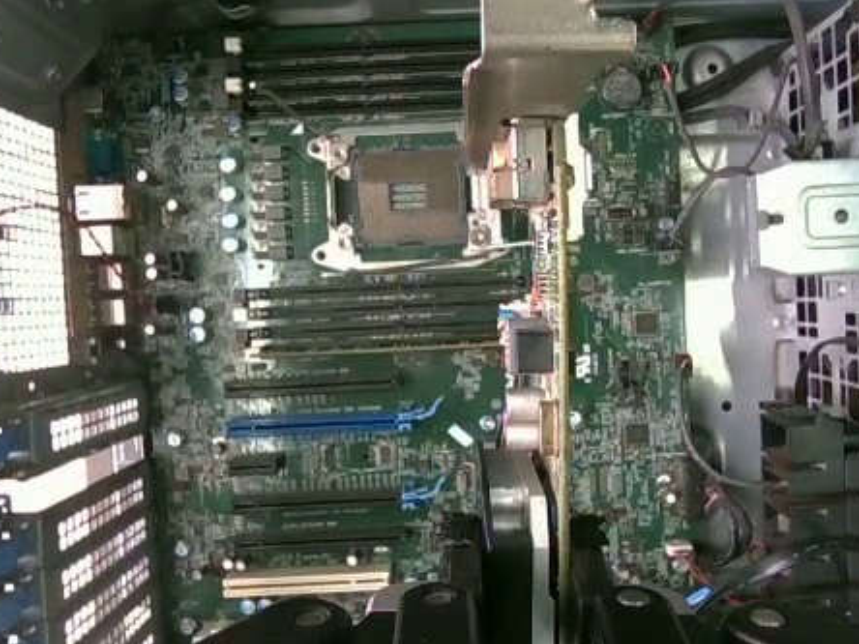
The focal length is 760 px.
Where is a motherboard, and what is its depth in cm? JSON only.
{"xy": [347, 304], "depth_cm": 39.8}
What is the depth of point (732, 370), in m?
0.42
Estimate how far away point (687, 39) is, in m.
0.41
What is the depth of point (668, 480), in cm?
40.5
